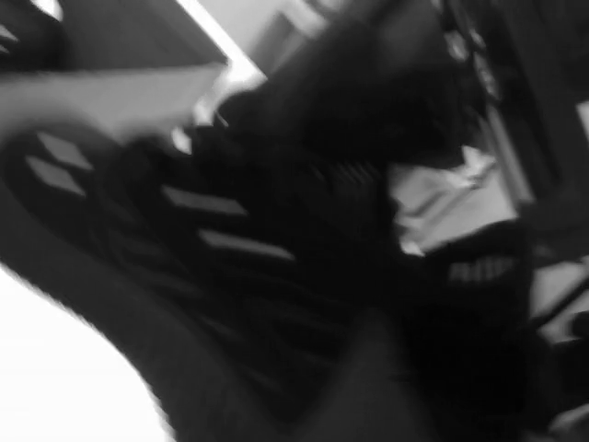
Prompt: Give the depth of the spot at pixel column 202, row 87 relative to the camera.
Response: About 404 millimetres.

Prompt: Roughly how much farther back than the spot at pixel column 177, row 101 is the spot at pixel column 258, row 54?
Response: About 1010 millimetres.

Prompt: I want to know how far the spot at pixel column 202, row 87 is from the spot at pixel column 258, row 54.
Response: About 1057 millimetres.

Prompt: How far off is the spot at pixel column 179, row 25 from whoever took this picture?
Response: About 442 millimetres.

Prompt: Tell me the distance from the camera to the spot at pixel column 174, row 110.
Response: About 406 millimetres.

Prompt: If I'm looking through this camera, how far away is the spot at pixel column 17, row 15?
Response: About 402 millimetres.

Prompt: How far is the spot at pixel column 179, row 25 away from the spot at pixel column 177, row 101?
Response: About 87 millimetres.

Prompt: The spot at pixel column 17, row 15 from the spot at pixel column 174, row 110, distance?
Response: About 130 millimetres.

